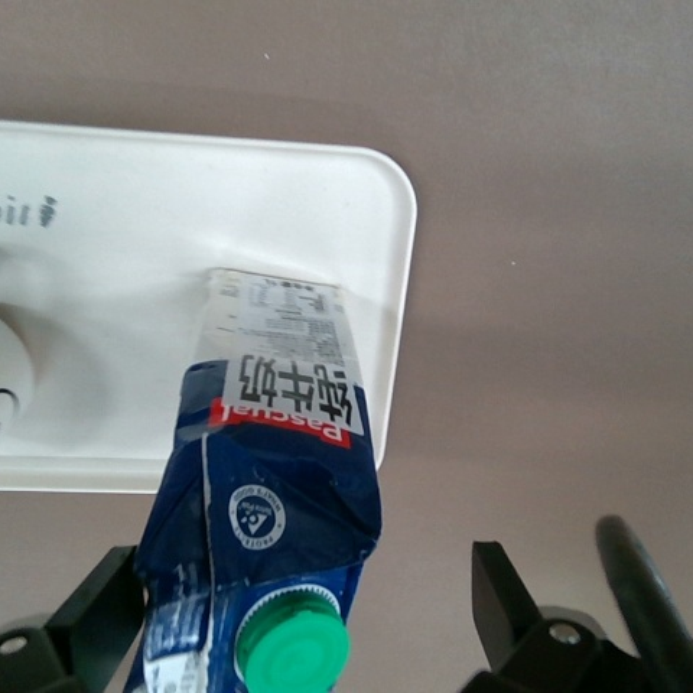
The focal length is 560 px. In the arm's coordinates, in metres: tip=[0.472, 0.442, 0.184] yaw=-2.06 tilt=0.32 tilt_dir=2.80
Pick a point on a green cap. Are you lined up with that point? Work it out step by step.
Green cap: at (293, 643)
Going straight down, the gripper lands at: (307, 552)
Gap right in the image ≈ -0.003 m
Gap up in the image ≈ 0.010 m, ignoring height (the point only appears below the landing spot because of the viewpoint)
Image right, in the arm's axes = (cos(yaw), sin(yaw)) = (cos(-2.06), sin(-2.06)) = (-0.470, -0.883)
Image up, in the arm's axes = (-sin(yaw), cos(yaw)) = (0.883, -0.470)
Move = gap right × image right + gap up × image up = -0.003 × (-0.470, -0.883) + 0.010 × (0.883, -0.470) = (0.010, -0.002) m
Target = tip + move = (0.472, 0.442) + (0.010, -0.002) = (0.482, 0.440) m
Distance to move = √(0.010² + (-0.002)²) = 0.010 m
Lined up (within 0.02 m)? 0.010 < 0.02, so yes
